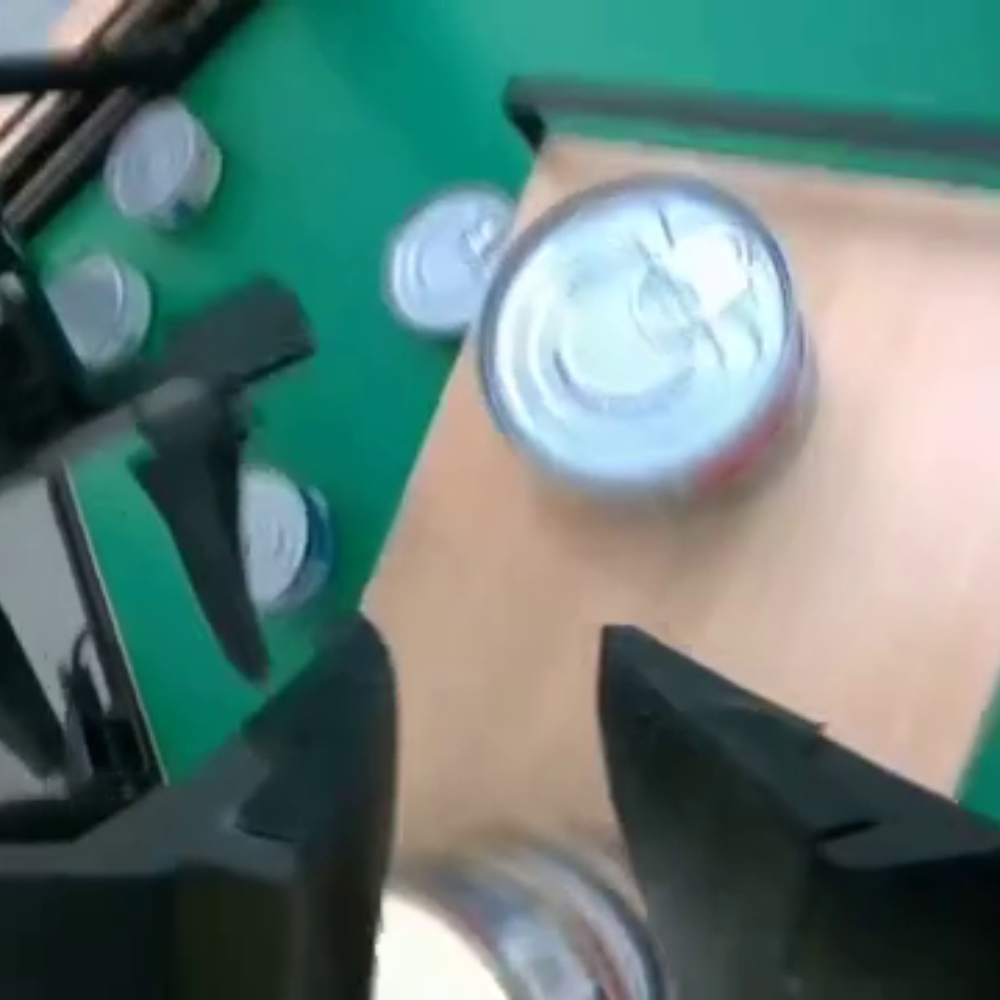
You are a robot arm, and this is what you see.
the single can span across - 8.3 centimeters
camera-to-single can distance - 23.9 centimeters
